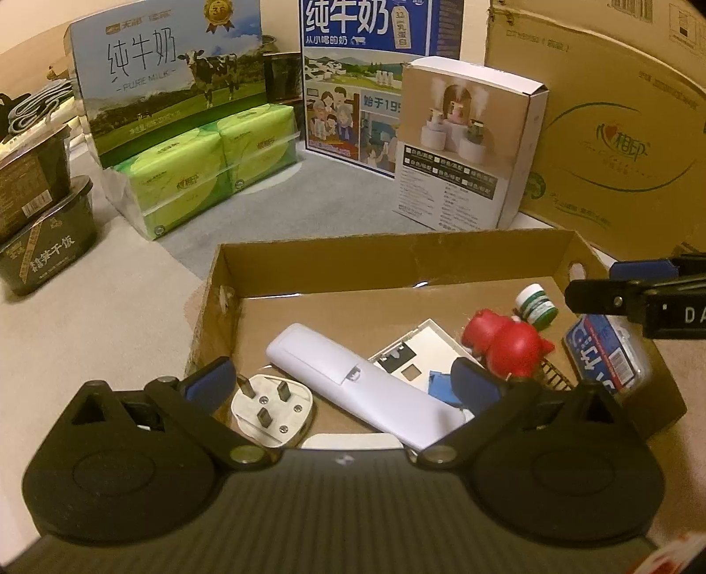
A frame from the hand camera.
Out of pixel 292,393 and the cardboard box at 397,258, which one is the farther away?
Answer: the cardboard box at 397,258
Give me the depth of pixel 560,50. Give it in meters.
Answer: 0.247 meters
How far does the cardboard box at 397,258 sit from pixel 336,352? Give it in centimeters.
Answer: 9.9 centimeters
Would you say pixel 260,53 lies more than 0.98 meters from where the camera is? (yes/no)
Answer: no
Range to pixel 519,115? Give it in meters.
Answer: 0.233 meters
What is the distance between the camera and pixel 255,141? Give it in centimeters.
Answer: 41.1 centimeters
